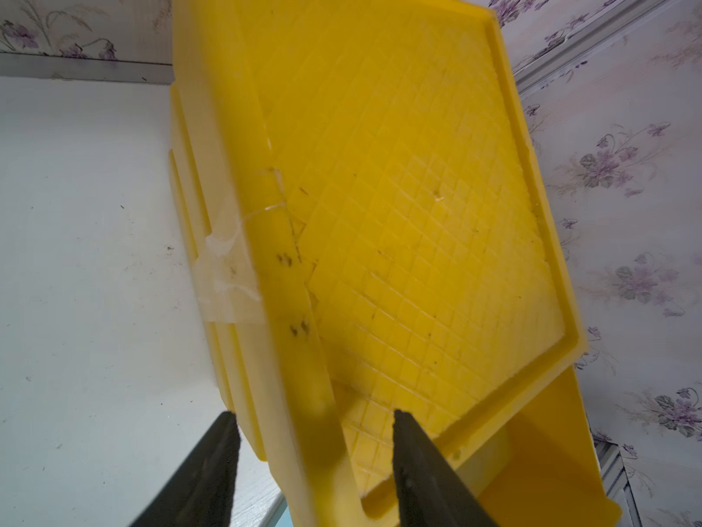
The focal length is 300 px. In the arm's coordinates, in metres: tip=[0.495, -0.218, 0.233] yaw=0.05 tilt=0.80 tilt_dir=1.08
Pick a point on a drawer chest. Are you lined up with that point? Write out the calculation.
Drawer chest: at (408, 183)
Spot straight below the gripper: (321, 425)
Error right in the picture ≈ 0.044 m
Error up in the picture ≈ 0.089 m
Picture right, in the arm's axes = (cos(yaw), sin(yaw)) = (cos(0.05), sin(0.05)) = (0.999, 0.050)
Picture up, in the arm's axes = (-sin(yaw), cos(yaw)) = (-0.050, 0.999)
Move = error right × picture right + error up × picture up = 0.044 × (0.999, 0.050) + 0.089 × (-0.050, 0.999) = (0.040, 0.091) m
Goal = tip + move = (0.495, -0.218) + (0.040, 0.091) = (0.535, -0.127) m
Length of the move = √(0.040² + 0.091²) = 0.099 m
Lined up (within 0.02 m)? 0.099 ≥ 0.02, so no
